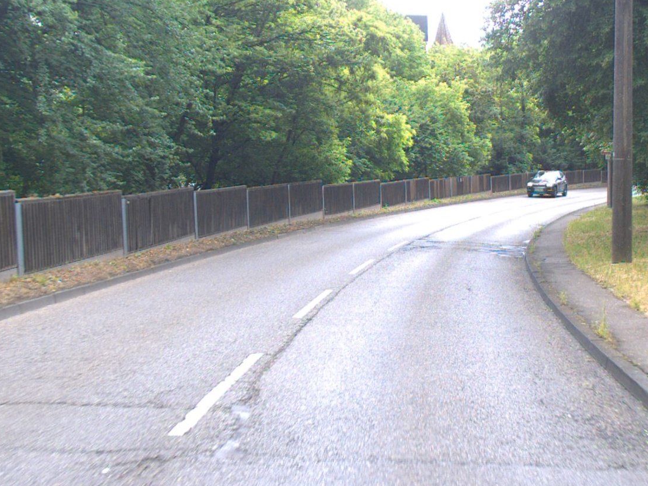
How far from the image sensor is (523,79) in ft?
84.2

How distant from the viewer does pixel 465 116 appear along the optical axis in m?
55.7

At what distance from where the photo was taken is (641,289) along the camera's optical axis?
13.3 metres

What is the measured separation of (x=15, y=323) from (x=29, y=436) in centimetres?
526

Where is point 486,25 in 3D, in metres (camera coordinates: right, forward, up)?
(3.82, 22.06, 4.89)

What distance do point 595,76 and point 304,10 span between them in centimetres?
1171

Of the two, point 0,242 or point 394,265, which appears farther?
point 394,265

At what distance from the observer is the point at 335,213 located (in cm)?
3386

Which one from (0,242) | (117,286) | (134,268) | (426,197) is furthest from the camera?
(426,197)

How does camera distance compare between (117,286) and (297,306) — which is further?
(117,286)

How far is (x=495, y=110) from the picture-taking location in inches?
2355

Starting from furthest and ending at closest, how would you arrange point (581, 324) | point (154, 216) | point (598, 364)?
point (154, 216)
point (581, 324)
point (598, 364)

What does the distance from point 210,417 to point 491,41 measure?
57.4 feet

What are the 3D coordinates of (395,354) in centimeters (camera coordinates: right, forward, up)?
(70, 931, -103)

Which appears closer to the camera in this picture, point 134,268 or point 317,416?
point 317,416

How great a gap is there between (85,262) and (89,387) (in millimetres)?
7825

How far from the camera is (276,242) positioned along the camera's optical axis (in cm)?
2450

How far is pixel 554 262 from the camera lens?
19402 mm

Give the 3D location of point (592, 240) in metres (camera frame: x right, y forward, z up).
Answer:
(6.70, 23.47, 0.05)

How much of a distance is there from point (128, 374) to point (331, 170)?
3037 cm

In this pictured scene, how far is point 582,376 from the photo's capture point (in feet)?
27.4

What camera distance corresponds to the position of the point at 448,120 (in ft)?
180

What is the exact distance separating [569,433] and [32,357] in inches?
200
